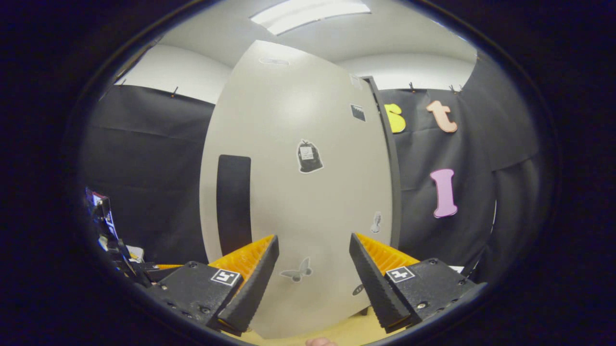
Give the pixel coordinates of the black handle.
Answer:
(233,204)

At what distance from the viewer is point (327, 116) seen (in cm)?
24.4

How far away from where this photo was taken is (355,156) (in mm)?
264

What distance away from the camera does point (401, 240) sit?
63.9 centimetres

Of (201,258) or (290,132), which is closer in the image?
(290,132)

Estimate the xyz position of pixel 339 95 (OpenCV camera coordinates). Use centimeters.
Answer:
(6.1, -19.1, 27.4)

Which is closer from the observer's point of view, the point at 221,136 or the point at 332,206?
the point at 221,136

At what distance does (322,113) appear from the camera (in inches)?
9.42

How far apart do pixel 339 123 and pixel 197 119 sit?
1.07 metres

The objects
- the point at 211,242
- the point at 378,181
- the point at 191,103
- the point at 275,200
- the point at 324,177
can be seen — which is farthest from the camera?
the point at 191,103

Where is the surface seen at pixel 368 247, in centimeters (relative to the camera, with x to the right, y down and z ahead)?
(5.0, 7.0, 11.3)

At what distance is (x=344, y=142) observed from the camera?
254 millimetres

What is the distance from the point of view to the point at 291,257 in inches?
6.99

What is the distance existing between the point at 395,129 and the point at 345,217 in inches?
32.21

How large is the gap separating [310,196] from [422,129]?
88.6 centimetres

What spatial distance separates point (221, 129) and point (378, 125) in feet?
1.09

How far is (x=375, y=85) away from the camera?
356 mm

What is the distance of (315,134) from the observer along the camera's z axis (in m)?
0.23
